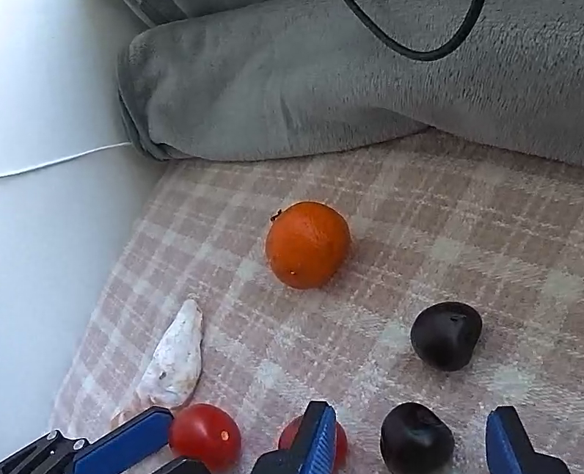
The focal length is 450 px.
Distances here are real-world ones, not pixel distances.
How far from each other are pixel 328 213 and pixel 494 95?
0.08 meters

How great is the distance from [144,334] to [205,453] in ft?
0.40

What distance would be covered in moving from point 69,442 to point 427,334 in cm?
17.5

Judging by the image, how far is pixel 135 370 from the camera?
26.1cm

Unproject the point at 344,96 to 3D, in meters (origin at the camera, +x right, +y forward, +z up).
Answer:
(0.021, 0.199, 0.064)

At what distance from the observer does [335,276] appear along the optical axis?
196 mm

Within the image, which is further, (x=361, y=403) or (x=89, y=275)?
(x=89, y=275)

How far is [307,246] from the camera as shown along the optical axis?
0.587 feet

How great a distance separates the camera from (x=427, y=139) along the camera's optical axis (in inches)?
8.05

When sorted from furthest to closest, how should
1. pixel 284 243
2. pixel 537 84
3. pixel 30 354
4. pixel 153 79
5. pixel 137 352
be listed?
pixel 30 354
pixel 153 79
pixel 137 352
pixel 284 243
pixel 537 84

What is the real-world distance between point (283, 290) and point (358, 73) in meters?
0.10

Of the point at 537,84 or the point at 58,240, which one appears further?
the point at 58,240

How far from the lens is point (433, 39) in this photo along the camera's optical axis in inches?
5.94

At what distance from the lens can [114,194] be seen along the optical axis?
0.37m

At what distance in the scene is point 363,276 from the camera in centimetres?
18.6

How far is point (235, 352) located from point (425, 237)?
10.4 centimetres

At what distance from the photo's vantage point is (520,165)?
16.6 cm

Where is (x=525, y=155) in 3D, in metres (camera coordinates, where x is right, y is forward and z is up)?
(0.094, 0.167, 0.037)

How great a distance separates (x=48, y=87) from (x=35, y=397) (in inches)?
10.00

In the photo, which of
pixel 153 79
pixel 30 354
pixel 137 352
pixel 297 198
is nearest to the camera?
pixel 297 198

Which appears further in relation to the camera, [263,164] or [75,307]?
[75,307]

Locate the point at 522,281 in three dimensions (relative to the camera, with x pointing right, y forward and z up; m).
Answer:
(0.079, 0.141, -0.014)

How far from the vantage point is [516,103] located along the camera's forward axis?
0.14 metres
